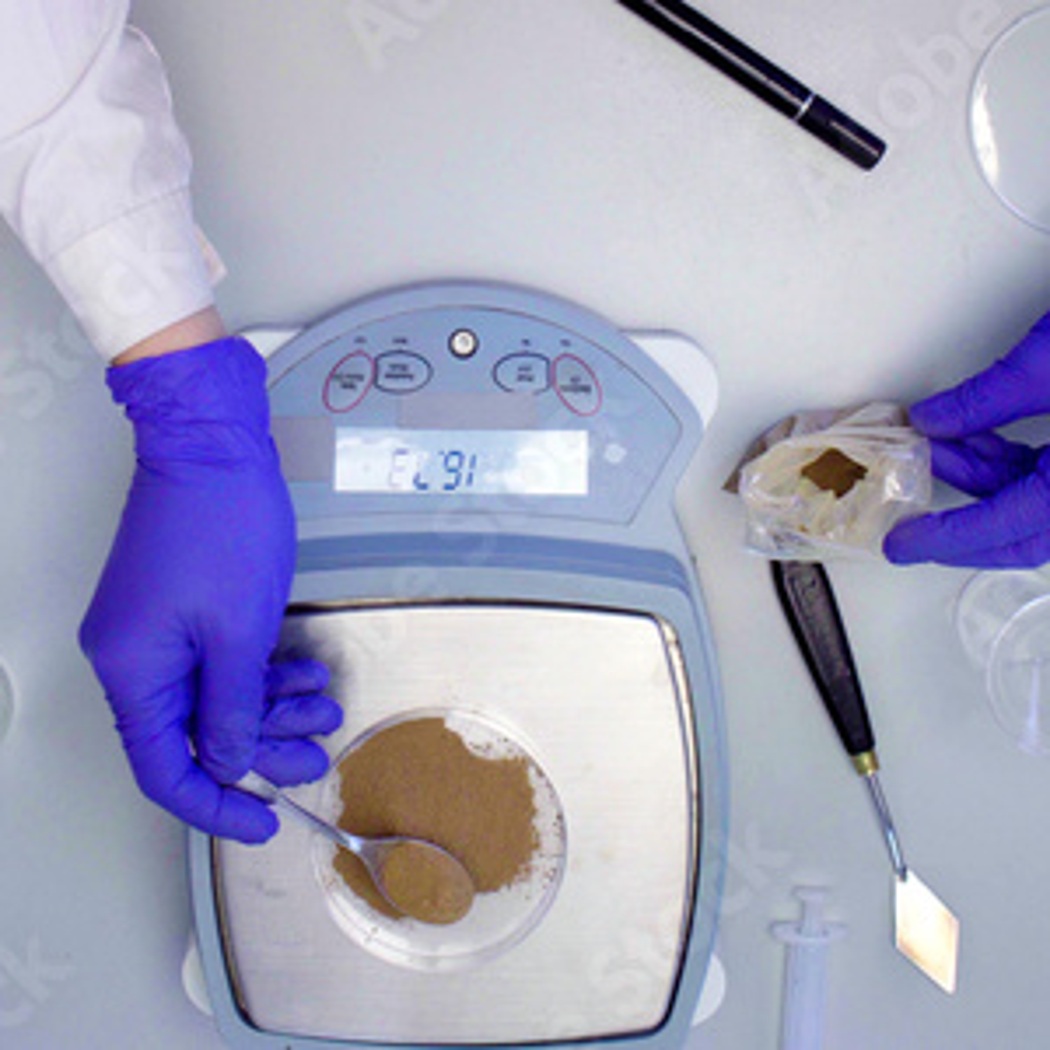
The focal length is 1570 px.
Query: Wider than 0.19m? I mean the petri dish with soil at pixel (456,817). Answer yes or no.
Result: no
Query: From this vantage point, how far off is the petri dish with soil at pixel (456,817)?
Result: 0.592m
